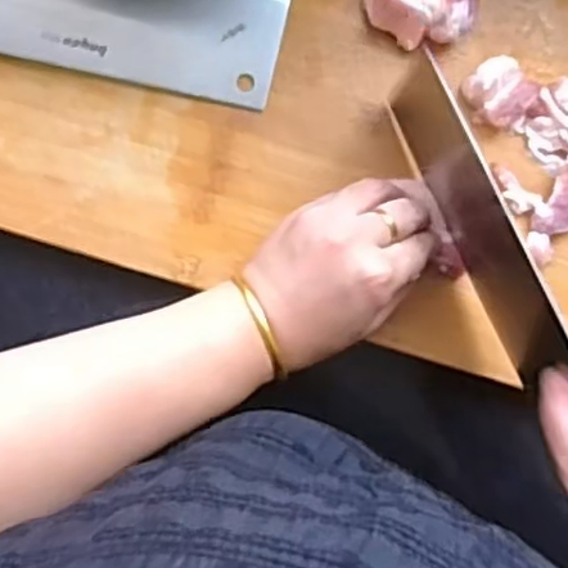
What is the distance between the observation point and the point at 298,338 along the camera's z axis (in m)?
0.387

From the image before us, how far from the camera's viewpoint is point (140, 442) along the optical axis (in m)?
0.340

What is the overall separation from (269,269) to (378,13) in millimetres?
162

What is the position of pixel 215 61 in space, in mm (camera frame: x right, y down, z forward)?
(-40, -127, 440)

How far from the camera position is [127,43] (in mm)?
436

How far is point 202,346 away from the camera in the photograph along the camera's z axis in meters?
0.364

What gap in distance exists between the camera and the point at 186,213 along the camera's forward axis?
17.43 inches

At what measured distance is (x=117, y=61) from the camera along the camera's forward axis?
435 millimetres

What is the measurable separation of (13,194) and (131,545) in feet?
0.911

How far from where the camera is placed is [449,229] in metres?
0.441

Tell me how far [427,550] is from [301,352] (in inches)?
5.65

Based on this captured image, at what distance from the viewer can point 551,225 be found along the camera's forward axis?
1.464 feet

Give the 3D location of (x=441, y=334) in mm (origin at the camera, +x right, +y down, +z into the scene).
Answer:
(83, 25, 449)

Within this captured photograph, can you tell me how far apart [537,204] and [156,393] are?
0.770ft

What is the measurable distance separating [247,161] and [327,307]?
11.1cm

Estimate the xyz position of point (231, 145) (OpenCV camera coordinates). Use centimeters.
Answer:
(-3.0, -7.9, 44.5)

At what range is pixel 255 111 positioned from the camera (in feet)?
1.459
